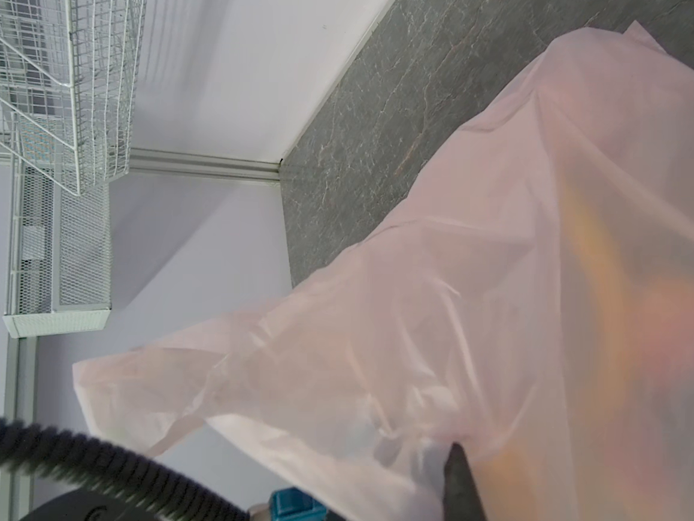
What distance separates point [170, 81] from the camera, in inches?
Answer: roughly 26.4 inches
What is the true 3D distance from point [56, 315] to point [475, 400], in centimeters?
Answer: roughly 70.0 centimeters
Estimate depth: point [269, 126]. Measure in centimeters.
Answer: roughly 78.0 centimeters
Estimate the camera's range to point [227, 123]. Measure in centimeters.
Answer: roughly 76.9 centimeters
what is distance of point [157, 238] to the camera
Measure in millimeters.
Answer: roughly 812 millimeters
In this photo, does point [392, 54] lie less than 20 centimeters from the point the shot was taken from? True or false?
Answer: false
